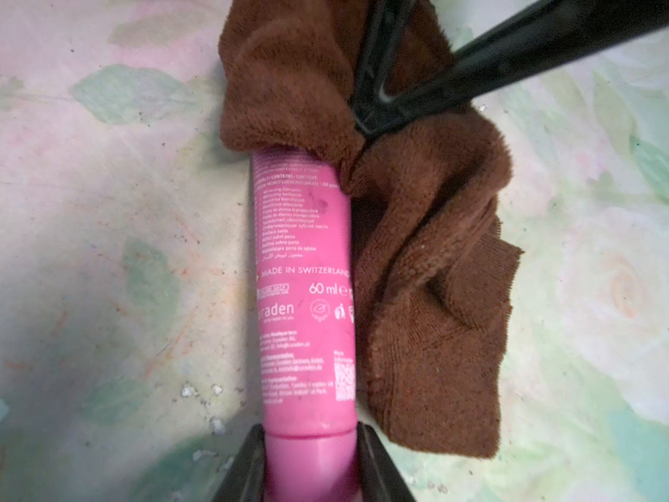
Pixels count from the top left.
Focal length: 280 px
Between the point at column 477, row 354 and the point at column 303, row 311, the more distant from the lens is the point at column 477, row 354.
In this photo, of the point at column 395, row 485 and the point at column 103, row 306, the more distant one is the point at column 103, row 306.
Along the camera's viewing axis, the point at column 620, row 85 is 7.4 inches out.
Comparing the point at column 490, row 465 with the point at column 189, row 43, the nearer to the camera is the point at column 490, row 465.
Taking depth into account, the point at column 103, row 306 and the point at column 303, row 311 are 2.9 inches apart.
